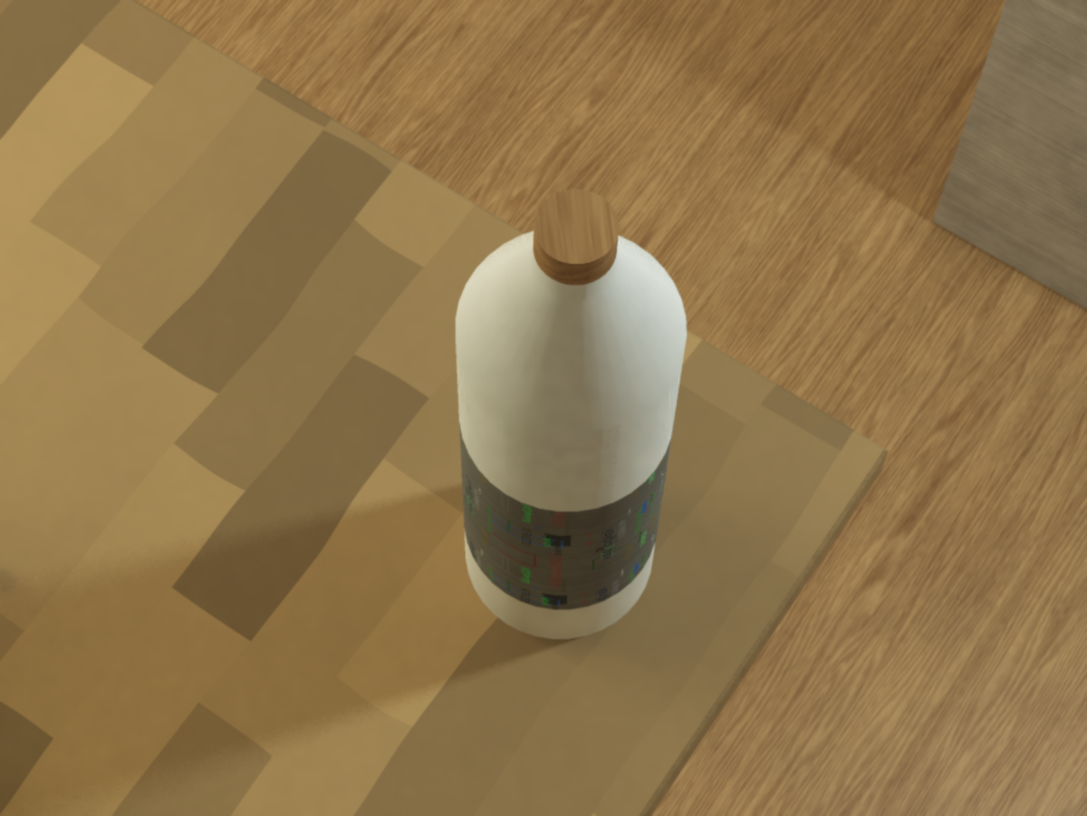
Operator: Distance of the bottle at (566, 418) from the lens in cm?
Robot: 88.3 cm.
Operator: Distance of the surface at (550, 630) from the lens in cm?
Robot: 108.8 cm.
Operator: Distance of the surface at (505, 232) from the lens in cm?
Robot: 118.7 cm.
